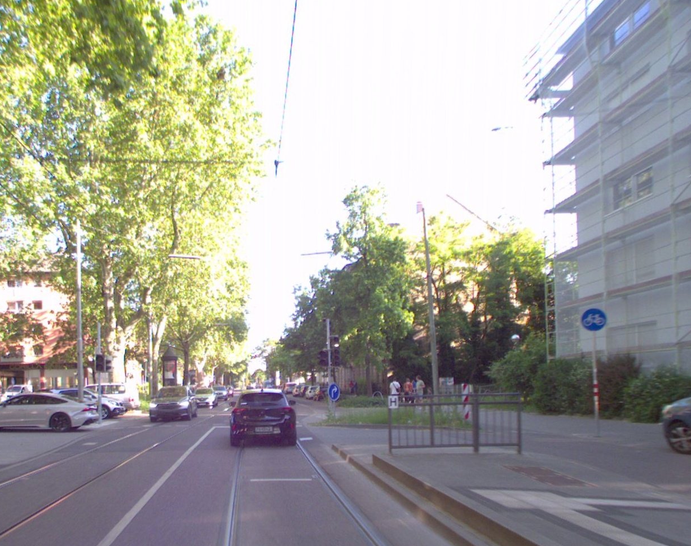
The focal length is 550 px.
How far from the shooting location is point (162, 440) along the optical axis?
1405 cm

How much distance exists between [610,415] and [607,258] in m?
6.24

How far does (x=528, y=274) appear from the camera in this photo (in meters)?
45.6

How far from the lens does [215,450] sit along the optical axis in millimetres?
11999

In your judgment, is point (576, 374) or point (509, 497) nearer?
point (509, 497)

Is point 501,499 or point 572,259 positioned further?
point 572,259

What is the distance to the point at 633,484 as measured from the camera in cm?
721

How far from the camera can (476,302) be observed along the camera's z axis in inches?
1981

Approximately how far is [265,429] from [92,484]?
211 inches

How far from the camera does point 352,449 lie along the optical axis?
11.0 m

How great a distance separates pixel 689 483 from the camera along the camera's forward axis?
7.60 metres

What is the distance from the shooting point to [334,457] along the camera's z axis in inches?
419

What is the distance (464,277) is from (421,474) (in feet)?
130

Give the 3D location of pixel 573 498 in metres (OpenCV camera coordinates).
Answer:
(2.31, 2.33, 5.92)

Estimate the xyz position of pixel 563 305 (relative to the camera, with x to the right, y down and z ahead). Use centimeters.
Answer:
(831, 151, 2404)

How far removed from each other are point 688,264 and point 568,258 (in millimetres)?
4842

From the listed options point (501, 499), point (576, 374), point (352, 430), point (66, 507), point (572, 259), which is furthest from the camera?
point (572, 259)

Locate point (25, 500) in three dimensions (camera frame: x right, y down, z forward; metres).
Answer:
(-4.45, 3.05, 6.51)

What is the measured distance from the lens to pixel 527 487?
6.47 m

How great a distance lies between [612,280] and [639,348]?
3781 mm

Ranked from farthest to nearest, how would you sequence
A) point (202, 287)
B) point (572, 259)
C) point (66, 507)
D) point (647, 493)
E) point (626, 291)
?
point (202, 287) → point (572, 259) → point (626, 291) → point (647, 493) → point (66, 507)

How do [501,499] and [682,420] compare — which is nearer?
[501,499]

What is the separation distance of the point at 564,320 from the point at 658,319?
145 inches
